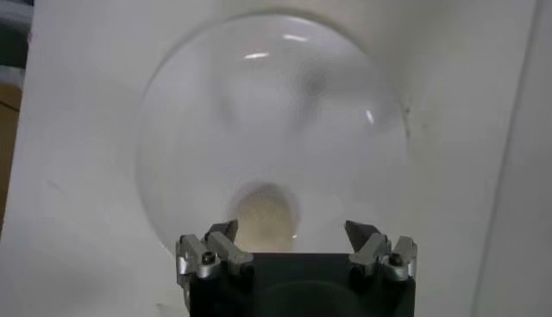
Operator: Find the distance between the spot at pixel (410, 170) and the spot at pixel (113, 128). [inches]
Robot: 14.0 inches
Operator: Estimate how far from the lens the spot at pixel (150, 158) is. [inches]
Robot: 12.2 inches
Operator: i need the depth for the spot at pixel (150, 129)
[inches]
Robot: 12.1 inches
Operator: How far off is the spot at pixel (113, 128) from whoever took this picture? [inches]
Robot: 12.4 inches
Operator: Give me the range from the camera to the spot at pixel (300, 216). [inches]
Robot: 13.4 inches
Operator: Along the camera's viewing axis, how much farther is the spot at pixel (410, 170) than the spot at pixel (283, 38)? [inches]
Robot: 2.0 inches
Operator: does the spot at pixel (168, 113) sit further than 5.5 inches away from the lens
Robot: Yes
